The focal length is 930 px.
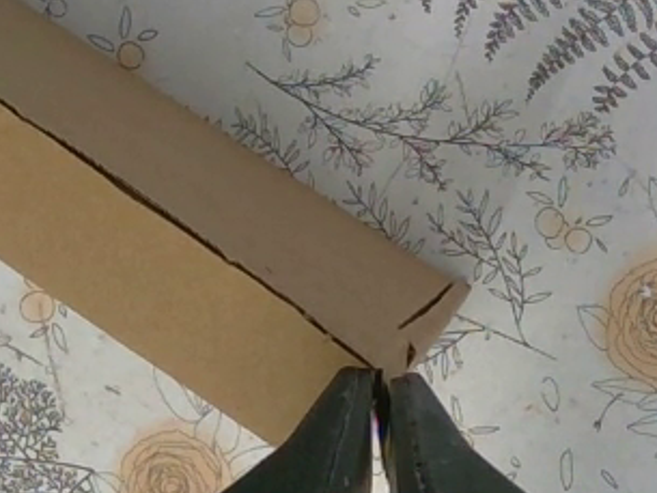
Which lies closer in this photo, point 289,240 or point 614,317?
point 289,240

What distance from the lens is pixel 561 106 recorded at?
0.962 ft

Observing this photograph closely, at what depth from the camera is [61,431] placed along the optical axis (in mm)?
325

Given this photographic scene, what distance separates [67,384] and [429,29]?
17.1 cm

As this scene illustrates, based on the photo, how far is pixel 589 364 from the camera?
0.291 m

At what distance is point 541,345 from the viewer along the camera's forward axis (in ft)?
0.964

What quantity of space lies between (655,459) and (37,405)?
208 mm

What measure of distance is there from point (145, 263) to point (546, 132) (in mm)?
164

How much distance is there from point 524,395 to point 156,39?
0.170 metres

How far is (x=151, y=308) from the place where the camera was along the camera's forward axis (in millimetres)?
174

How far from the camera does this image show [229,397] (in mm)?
173

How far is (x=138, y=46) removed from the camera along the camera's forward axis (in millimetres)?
320

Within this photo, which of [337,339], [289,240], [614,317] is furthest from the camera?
[614,317]

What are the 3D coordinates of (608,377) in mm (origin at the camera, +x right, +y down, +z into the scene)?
(89, 42, 290)

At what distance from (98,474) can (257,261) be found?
7.00 inches

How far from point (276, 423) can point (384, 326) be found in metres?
0.031

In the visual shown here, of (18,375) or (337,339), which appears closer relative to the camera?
(337,339)

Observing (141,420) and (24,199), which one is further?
(141,420)

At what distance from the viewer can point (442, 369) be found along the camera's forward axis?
0.299 m

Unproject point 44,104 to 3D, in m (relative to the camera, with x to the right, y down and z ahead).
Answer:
(-0.057, -0.029, 0.193)

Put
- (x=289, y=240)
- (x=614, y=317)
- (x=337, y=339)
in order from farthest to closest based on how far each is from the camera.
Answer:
(x=614, y=317) → (x=289, y=240) → (x=337, y=339)

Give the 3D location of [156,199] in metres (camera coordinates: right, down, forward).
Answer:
(-0.031, -0.009, 0.173)

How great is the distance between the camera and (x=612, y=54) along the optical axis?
0.952ft
